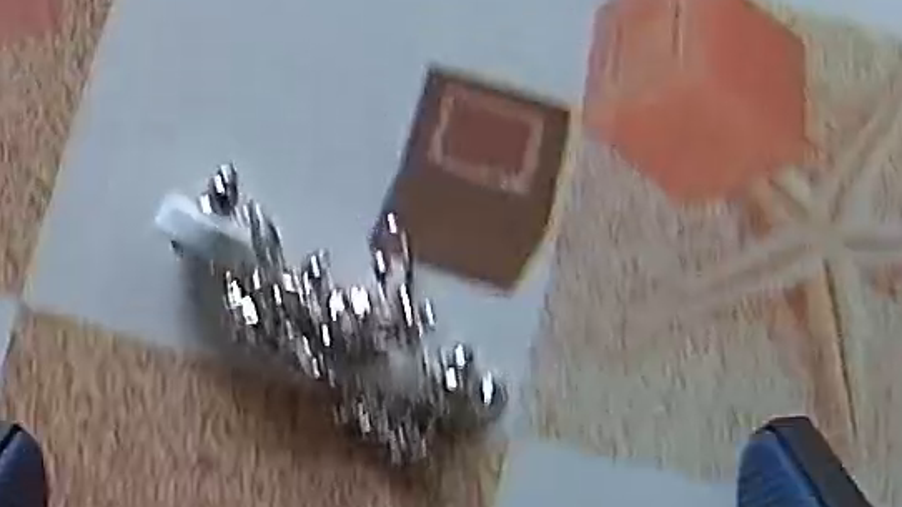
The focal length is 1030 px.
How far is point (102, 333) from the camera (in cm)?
12.8
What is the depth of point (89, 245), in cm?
13.1
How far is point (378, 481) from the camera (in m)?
0.121
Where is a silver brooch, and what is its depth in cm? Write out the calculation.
Pixel: (365, 348)
Edge pixels: (255, 358), (410, 257)
Span in the image = √((410 - 255)² + (358 - 257)²) = 185 px
True span ≈ 2.3 cm
Depth = focal length × true span / span in the image = 1030 × 2.3 / 185 = 12.8 cm
